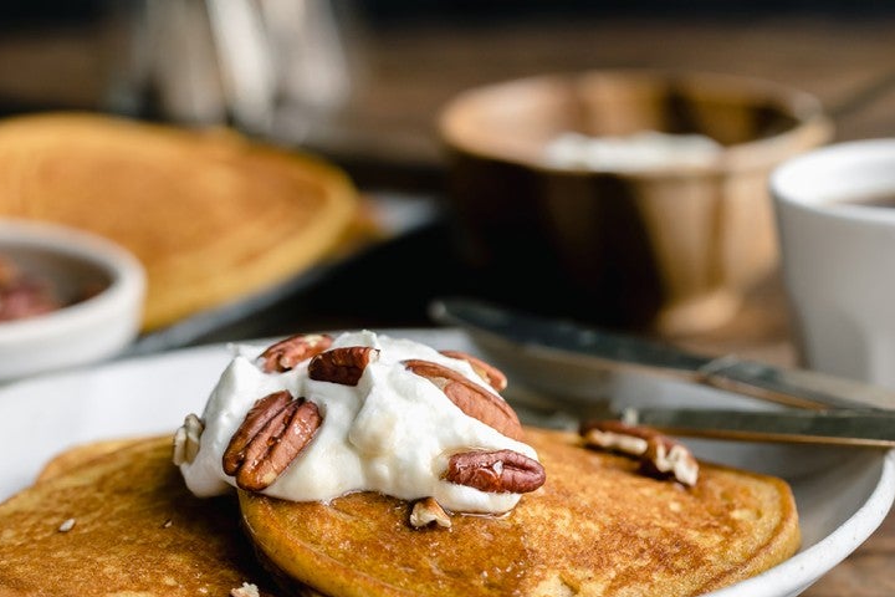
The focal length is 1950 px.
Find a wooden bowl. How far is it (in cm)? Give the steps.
Position in the image: (624, 208)
Endpoints: (453, 200), (829, 137)
Span in pixels = sqrt((829 - 453)**2 + (200 - 137)**2) = 381 px
Real span ~ 10.8 cm
Distance from the camera = focal length * real span / span in pixels = 1950 * 10.8 / 381 = 55.3 cm
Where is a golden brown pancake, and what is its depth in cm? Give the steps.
Position in the image: (528, 549)
Endpoints: (270, 564), (797, 524)
Span in pixels = sqrt((797 - 270)**2 + (564 - 524)**2) = 529 px
Real span ~ 9.4 cm
Distance from the camera = focal length * real span / span in pixels = 1950 * 9.4 / 529 = 34.7 cm
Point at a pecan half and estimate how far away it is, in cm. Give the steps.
Position in the image: (470, 397)
Endpoints: (407, 360), (523, 432)
Span in pixels = sqrt((523 - 407)**2 + (432 - 360)**2) = 137 px
Real span ~ 2.5 cm
Distance from the camera = focal length * real span / span in pixels = 1950 * 2.5 / 137 = 35.6 cm
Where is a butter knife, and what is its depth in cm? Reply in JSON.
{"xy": [664, 357], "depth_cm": 43.6}
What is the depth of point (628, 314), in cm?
55.5
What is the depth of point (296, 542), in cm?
33.6
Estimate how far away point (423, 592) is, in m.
0.332
